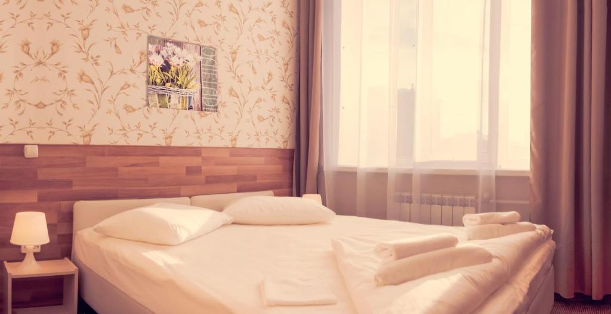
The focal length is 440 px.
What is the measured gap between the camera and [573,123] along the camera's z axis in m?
3.02

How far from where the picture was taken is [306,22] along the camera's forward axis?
14.5ft

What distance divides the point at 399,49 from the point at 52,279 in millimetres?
3199

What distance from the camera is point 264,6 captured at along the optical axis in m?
4.18

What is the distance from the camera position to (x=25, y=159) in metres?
2.83

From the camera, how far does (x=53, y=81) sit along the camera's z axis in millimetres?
2936

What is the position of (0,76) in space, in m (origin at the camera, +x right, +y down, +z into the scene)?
(-1.91, -0.50, 2.74)

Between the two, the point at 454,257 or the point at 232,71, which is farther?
the point at 232,71

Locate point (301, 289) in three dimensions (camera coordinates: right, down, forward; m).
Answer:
(-0.01, 0.47, 1.55)

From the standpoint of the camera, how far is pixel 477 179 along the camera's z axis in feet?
11.5

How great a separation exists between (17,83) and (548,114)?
3627mm

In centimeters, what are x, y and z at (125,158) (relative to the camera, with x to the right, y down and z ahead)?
(-134, 1, 324)

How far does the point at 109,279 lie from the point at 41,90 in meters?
1.41

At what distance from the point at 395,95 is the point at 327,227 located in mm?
1449

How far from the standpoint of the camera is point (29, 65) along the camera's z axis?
9.33 ft

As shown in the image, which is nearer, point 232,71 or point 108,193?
point 108,193

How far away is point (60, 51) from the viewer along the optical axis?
116 inches

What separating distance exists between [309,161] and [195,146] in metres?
1.16

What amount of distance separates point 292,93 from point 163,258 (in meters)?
2.67

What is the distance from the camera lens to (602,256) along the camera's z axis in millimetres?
2971

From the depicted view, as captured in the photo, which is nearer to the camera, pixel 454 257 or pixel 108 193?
pixel 454 257

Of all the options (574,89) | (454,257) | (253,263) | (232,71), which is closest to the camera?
(454,257)

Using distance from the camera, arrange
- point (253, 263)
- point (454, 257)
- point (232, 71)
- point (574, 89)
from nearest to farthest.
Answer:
point (454, 257) < point (253, 263) < point (574, 89) < point (232, 71)
